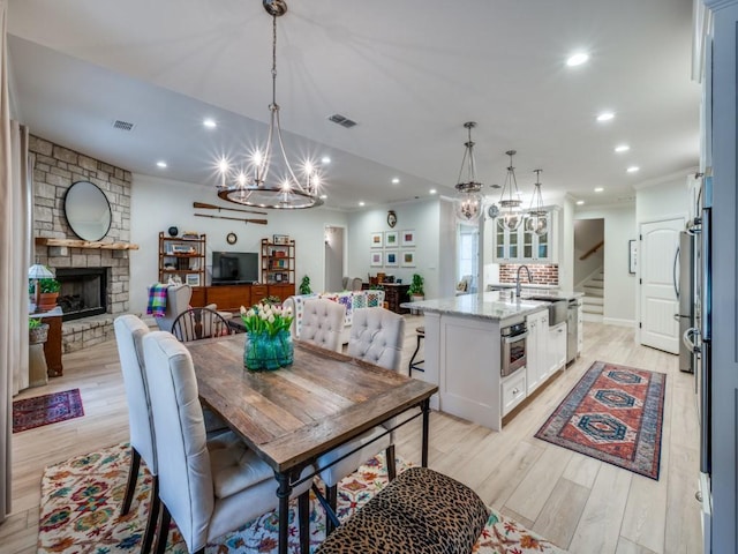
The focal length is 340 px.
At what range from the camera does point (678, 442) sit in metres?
2.57

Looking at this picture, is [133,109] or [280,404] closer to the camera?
[280,404]

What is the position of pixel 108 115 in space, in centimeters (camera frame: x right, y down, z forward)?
(-284, -176, 368)

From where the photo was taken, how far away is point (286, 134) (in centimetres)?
409

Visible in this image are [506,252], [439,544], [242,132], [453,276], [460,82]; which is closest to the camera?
[439,544]

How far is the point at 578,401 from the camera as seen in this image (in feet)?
10.8

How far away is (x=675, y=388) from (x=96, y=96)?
21.8 feet

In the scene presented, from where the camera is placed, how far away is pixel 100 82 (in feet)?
9.70

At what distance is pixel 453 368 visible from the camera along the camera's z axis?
2.98m

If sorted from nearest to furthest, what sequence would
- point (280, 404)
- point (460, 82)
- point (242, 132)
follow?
point (280, 404) → point (460, 82) → point (242, 132)

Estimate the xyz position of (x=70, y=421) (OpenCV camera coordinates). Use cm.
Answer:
(-249, 121, 282)

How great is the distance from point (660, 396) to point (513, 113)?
3177mm

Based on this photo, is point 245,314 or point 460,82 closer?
point 245,314

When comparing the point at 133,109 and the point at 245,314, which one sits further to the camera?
the point at 133,109

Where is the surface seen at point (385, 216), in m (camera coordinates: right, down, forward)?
(0.46, -1.66, 9.23)

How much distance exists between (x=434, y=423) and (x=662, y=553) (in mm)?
1522

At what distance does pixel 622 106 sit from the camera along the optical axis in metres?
2.93

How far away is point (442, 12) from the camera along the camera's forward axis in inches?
71.7

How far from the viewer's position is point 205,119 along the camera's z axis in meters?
3.74

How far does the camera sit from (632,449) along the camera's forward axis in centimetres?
248

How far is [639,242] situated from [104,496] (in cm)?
726

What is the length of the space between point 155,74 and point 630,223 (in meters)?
8.73

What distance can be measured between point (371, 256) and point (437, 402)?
6684 millimetres
